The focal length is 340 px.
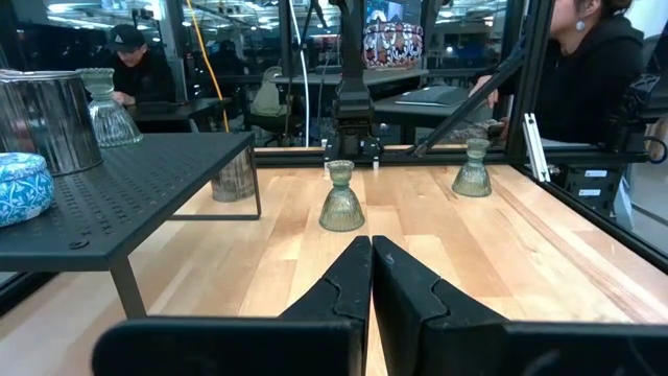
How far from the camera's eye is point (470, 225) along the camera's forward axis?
508 millimetres

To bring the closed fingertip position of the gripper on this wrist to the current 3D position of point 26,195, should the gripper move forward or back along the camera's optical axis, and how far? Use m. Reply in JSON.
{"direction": "forward", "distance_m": 0.119}

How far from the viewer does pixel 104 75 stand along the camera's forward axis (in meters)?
0.439

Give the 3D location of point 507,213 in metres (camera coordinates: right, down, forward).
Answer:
(0.274, 0.036, 0.540)

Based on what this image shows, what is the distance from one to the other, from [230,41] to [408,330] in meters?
2.876

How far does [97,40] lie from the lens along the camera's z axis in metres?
2.031

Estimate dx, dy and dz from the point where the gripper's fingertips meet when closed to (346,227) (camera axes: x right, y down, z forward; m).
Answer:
(0.003, 0.034, 0.389)

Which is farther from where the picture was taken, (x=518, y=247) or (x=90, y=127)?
(x=518, y=247)

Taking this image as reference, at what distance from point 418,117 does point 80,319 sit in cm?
96.5

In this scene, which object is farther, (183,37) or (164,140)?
(183,37)

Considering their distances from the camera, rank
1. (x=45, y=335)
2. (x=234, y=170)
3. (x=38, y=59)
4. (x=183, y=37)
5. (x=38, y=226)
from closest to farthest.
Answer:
(x=38, y=226) → (x=45, y=335) → (x=234, y=170) → (x=38, y=59) → (x=183, y=37)

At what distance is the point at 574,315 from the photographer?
0.333 meters

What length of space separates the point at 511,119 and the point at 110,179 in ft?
2.399

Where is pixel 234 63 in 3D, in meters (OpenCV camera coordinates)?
(-0.787, -0.981, 2.581)

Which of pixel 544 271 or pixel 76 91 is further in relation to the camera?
pixel 544 271

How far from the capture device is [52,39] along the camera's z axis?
1875 millimetres

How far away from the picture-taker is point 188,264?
429 mm

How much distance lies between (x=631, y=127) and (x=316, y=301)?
35.99 inches

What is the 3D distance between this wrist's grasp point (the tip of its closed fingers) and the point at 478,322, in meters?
0.055

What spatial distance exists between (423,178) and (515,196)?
172 mm

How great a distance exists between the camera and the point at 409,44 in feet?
1.113

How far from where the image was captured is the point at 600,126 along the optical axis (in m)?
0.838

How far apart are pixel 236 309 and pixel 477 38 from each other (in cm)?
263.4

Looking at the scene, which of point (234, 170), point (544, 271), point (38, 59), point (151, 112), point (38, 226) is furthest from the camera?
point (38, 59)

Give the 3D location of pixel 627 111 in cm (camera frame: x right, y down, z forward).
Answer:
(63.1, -17.3, 72.5)

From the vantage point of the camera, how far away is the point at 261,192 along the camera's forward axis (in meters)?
0.639

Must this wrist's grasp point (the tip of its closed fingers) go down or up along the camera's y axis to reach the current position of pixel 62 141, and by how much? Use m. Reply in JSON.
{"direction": "up", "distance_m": 0.067}
